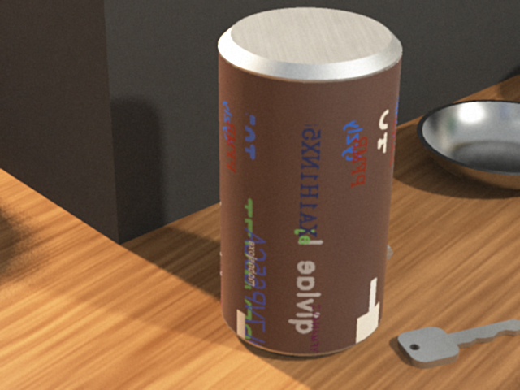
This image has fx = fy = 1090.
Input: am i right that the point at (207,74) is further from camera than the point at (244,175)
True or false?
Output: True.
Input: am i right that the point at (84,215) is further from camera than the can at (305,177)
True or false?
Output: True.
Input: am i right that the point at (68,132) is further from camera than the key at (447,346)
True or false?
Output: True.
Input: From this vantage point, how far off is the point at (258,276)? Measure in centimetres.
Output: 40.8 cm.
